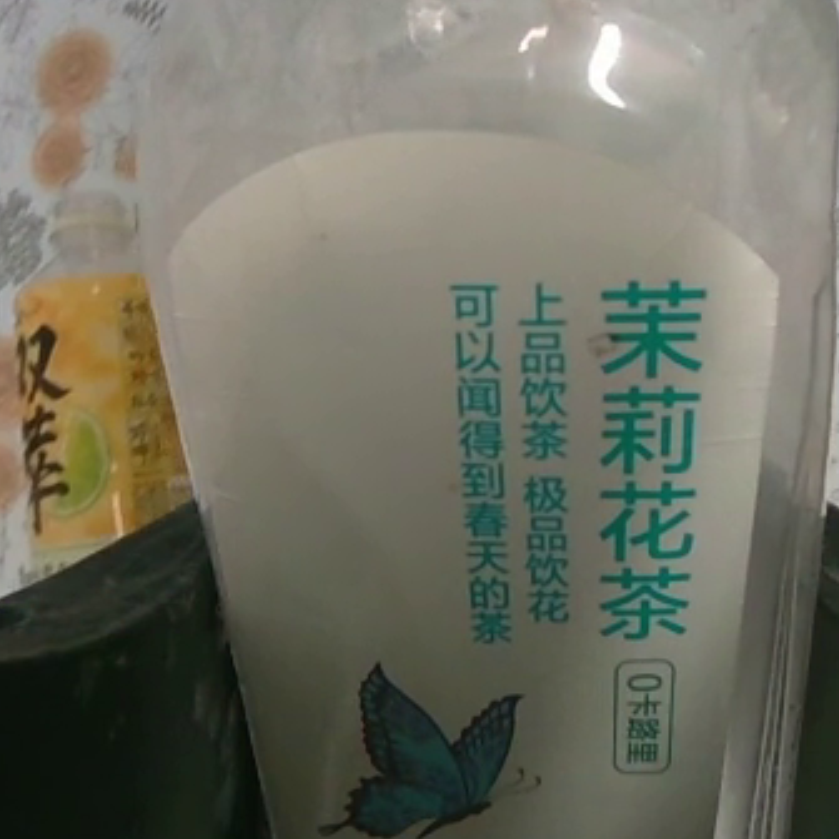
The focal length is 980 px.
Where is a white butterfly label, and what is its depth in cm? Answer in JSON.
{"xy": [474, 361], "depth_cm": 6.7}
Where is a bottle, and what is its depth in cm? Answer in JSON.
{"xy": [489, 151], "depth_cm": 6.2}
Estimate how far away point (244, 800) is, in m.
0.092
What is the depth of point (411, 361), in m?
0.068
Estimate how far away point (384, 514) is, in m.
0.073
